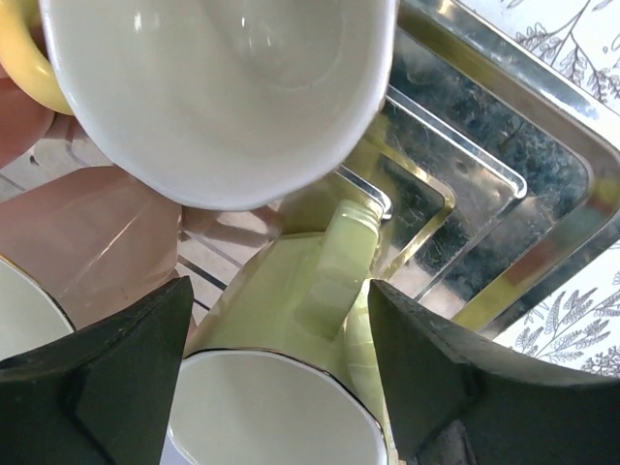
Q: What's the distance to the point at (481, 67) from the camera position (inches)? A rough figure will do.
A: Around 7 inches.
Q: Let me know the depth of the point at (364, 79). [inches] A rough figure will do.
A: It's 4 inches away.
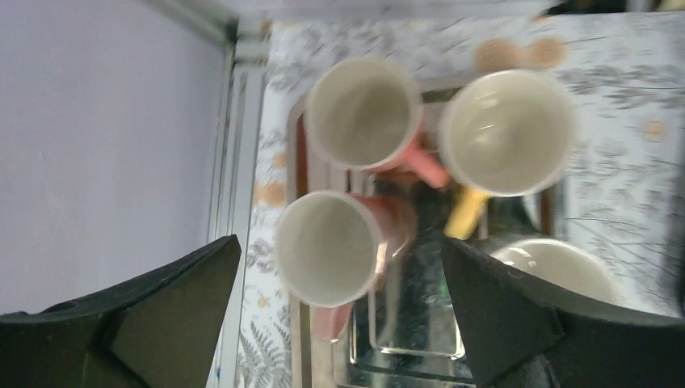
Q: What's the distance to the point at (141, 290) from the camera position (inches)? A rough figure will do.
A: Around 3 inches.
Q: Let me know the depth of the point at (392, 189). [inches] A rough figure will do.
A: It's 14 inches away.
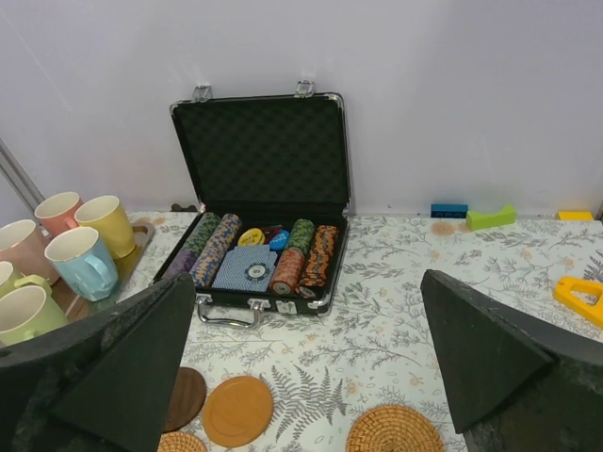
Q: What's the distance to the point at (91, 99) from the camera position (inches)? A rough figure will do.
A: Around 30 inches.
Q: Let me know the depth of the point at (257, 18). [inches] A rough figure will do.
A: It's 24 inches away.
